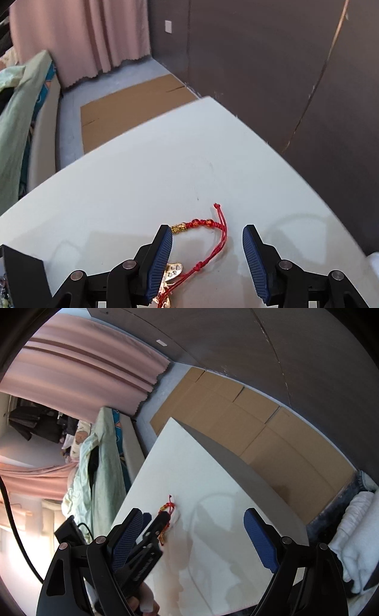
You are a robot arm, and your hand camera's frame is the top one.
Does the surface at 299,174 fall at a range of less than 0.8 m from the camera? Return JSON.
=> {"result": true}
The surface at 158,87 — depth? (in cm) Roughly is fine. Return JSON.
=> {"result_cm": 112}
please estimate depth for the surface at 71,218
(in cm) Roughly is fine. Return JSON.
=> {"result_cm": 15}
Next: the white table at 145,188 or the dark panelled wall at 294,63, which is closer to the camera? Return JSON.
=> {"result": "white table"}
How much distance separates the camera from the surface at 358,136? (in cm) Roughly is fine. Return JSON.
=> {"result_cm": 32}
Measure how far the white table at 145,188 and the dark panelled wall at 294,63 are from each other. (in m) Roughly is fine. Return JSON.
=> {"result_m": 0.52}
